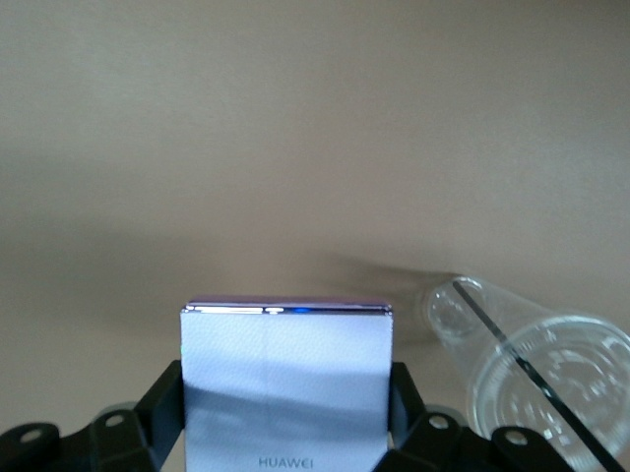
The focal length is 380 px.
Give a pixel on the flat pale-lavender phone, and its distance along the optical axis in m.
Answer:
(286,379), 0.136 m

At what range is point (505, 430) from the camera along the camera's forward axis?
0.103 meters

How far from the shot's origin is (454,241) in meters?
0.337

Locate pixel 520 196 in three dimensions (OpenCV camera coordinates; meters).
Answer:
(0.177, -0.036, 0.331)

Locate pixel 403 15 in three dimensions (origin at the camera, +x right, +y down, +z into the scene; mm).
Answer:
(68, -177, 301)

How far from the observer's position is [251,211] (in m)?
0.325

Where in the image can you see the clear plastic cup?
[535, 368]

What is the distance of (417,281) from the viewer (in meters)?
0.342

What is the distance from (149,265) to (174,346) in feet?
0.258

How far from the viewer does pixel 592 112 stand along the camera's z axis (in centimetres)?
32.1

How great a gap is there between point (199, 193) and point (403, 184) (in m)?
0.173

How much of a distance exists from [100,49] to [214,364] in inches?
11.21

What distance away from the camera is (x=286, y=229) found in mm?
329

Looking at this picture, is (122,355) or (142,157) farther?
(122,355)

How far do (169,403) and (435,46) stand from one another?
31.2cm

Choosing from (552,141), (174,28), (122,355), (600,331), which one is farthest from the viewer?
(122,355)

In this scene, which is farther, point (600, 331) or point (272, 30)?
point (272, 30)

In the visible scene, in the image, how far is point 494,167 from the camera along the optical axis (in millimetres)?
326

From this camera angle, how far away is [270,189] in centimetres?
32.2
